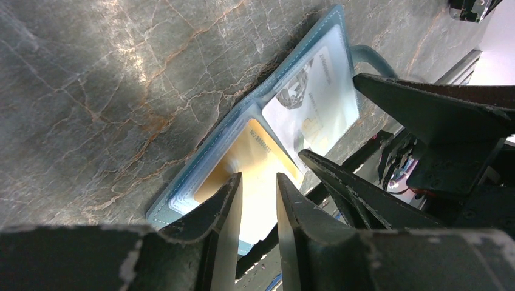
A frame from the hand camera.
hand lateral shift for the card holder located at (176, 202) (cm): left 4.3
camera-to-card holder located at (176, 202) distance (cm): 13.9
